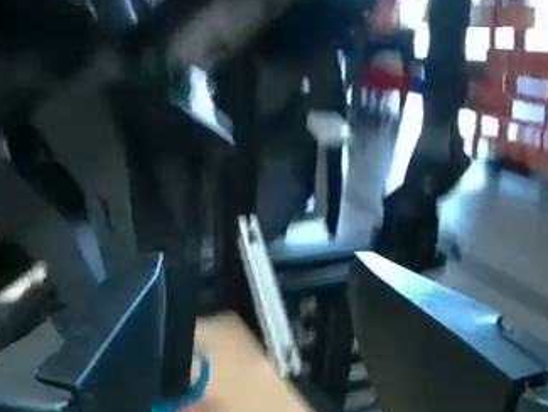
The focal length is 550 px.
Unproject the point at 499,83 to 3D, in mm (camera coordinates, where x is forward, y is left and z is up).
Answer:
(3681, -1441, 792)

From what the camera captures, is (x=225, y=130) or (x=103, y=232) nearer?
(x=103, y=232)

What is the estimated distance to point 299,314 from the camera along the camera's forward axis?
0.623 meters

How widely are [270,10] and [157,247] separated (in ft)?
0.238

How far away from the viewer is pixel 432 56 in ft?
2.210

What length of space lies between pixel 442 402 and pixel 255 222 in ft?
1.569

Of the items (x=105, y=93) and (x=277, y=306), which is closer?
(x=105, y=93)

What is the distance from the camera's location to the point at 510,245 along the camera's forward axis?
110.71 inches

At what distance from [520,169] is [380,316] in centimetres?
377.2

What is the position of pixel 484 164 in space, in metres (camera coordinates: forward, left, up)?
(3.811, -1.386, 0.278)

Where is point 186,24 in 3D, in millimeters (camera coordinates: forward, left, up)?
(149, 25, 51)

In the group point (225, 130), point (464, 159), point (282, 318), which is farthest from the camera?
point (464, 159)

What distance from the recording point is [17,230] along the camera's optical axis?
0.144 metres

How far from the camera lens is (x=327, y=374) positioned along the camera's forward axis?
2.132ft

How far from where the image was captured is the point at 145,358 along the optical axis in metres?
0.085

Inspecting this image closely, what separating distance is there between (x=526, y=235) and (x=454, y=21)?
2535mm

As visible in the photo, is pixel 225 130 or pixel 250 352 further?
pixel 250 352

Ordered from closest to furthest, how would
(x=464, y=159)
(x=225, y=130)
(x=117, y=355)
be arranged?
(x=117, y=355), (x=225, y=130), (x=464, y=159)

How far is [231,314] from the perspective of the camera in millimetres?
580

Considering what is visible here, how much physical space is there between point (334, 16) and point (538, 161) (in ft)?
11.921

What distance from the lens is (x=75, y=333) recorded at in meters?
0.070

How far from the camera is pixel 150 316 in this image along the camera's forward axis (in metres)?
0.086
